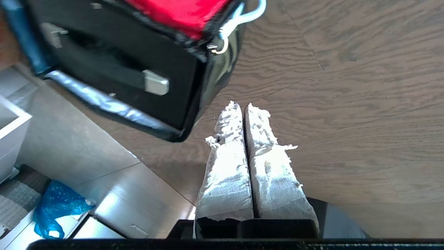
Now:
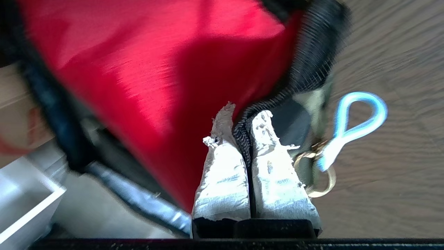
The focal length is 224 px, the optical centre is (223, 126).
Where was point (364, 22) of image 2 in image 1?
out of view
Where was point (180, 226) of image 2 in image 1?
[133, 119]
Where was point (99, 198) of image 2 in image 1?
[66, 132]
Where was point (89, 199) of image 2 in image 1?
[56, 135]
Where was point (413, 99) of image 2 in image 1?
[299, 20]
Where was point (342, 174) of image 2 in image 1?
[260, 86]
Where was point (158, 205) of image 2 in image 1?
[114, 105]
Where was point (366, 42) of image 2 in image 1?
out of view
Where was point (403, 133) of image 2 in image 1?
[295, 48]
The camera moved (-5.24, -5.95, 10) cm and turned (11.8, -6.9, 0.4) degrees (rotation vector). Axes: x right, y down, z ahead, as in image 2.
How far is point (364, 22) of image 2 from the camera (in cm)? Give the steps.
Match in image 1: out of view, so can't triangulate
Depth ≈ 22.3 cm
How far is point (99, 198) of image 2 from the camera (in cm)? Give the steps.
Match in image 1: (66, 132)
Lens distortion: small
Without the rotation = (66, 132) rotated by (-11.8, 6.9, -0.4) degrees = (100, 178)
Parallax in y = 178 − 198 = -20 px
Pixels from centre = 178 − 126 = 52 px
Depth = (focal length × move down − pixels from centre × move ahead) ÷ parallax = (224 × (-5.95) − 52 × 10) ÷ (-20) = (-1332.8 − 520) ÷ (-20) = -1852.8 ÷ (-20) = 92.6 cm
